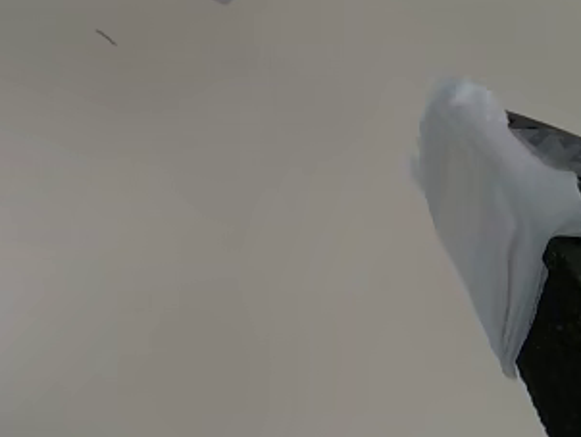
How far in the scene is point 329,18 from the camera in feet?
1.75

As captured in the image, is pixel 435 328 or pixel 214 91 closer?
pixel 435 328

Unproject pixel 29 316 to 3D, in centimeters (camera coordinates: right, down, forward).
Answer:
(-15.1, 5.7, 43.7)

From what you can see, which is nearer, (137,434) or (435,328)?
(137,434)

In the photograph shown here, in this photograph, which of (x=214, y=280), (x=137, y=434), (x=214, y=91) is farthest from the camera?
(x=214, y=91)

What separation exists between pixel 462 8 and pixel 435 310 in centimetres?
22.7

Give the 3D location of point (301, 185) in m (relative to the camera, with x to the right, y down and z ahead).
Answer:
(0.006, -0.022, 0.485)

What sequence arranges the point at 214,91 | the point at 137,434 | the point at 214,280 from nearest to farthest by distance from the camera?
the point at 137,434 < the point at 214,280 < the point at 214,91

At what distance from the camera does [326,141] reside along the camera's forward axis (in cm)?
49.8

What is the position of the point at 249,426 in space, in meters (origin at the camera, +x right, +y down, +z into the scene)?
(-0.023, 0.113, 0.429)

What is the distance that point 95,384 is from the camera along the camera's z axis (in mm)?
428

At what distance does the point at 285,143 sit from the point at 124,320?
15.2 cm

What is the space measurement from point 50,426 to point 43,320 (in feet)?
0.19

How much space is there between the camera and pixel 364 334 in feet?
1.49

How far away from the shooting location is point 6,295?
440 mm

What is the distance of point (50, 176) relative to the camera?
0.47 metres

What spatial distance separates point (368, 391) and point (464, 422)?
55mm

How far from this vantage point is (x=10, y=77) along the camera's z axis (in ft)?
1.61

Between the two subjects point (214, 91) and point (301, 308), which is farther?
point (214, 91)

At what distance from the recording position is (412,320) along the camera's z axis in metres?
0.46

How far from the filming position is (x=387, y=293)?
464 mm

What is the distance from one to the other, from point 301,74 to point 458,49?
116 mm

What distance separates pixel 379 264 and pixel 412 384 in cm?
7.1
